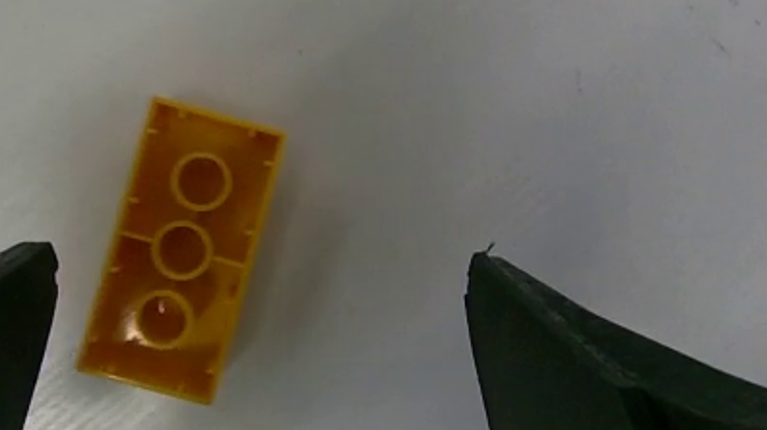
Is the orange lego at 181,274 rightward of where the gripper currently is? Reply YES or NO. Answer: NO.
